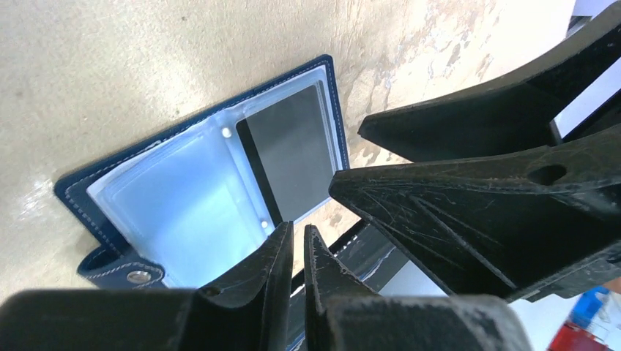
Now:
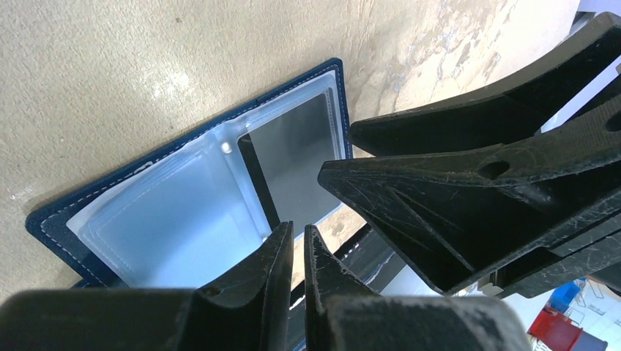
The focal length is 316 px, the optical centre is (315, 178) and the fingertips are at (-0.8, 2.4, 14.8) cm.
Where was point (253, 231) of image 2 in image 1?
[251, 212]
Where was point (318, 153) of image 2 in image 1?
[312, 142]
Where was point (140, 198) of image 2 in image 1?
[149, 171]
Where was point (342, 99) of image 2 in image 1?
[333, 92]
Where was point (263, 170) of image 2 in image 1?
[260, 154]
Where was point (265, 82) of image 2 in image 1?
[261, 74]
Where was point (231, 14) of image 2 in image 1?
[229, 14]
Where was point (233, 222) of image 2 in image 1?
[233, 202]
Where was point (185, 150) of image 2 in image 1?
[189, 131]
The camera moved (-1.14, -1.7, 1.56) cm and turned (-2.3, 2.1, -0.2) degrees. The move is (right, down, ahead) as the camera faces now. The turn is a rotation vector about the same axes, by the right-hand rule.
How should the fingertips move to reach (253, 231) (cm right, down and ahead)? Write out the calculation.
Match in image 1: (251, 212)
Lens distortion: small
With the camera's turn undone = (251, 212) rotated by (2.3, -2.1, 0.2) degrees = (239, 199)
Disparity in y = 199 - 231 = -32 px
Pixels from centre = 199 - 178 = 21 px
Depth = (focal length * move down - pixels from centre * move ahead) / disparity = (316 * (-1.7) - 21 * 1.56) / (-32) = (-537.2 - 32.76) / (-32) = -569.96 / (-32) = 17.8 cm
Right of the camera = (x - centre x) * depth / focal length = (253 - 315) * 17.8 / 316 = -3.5 cm
Down from the camera = (y - centre y) * depth / focal length = (231 - 178) * 17.8 / 316 = 3.0 cm
Offset = (right, down, depth) - fingertips = (-3.5, 3.0, 17.8) - (-0.8, 2.4, 14.8) = (-2.7, 0.6, 3.0) cm
Between the fingers? no
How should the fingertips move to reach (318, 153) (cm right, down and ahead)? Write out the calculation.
Match in image 1: (312, 142)
Lens distortion: small
With the camera's turn undone = (312, 142) rotated by (2.3, -2.1, 0.2) degrees = (301, 129)
Disparity in y = 129 - 153 = -24 px
Pixels from centre = 129 - 178 = -49 px
Depth = (focal length * move down - pixels from centre * move ahead) / disparity = (316 * (-1.7) - (-49) * 1.56) / (-24) = (-537.2 - (-76.44)) / (-24) = -460.76 / (-24) = 19.2 cm
Right of the camera = (x - centre x) * depth / focal length = (318 - 315) * 19.2 / 316 = 0.2 cm
Down from the camera = (y - centre y) * depth / focal length = (153 - 178) * 19.2 / 316 = -1.5 cm
Offset = (right, down, depth) - fingertips = (0.2, -1.5, 19.2) - (-0.8, 2.4, 14.8) = (1.0, -3.9, 4.4) cm
Between the fingers? no
